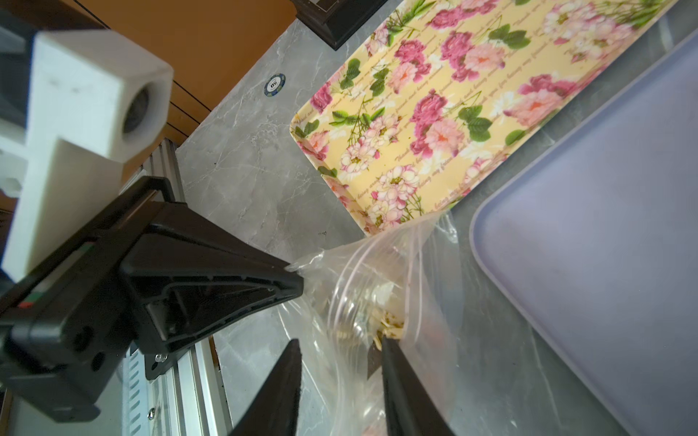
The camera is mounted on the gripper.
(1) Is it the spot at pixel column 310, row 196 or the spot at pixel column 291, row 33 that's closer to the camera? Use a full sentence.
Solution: In the depth comparison of the spot at pixel column 310, row 196 and the spot at pixel column 291, row 33, the closer one is the spot at pixel column 310, row 196.
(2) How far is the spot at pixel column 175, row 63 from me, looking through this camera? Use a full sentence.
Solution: The spot at pixel column 175, row 63 lies at roughly 439 millimetres from the camera.
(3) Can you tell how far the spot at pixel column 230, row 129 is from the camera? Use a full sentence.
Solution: Seen from the camera, the spot at pixel column 230, row 129 lies at a depth of 397 millimetres.
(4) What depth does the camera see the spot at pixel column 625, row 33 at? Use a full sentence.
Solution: The camera sees the spot at pixel column 625, row 33 at a depth of 180 millimetres.
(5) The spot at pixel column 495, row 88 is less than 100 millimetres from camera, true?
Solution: No
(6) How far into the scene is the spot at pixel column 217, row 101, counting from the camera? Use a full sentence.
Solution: The spot at pixel column 217, row 101 is at a depth of 512 millimetres.
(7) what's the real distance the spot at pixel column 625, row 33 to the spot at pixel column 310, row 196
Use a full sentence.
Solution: Between the spot at pixel column 625, row 33 and the spot at pixel column 310, row 196, the distance is 281 millimetres.
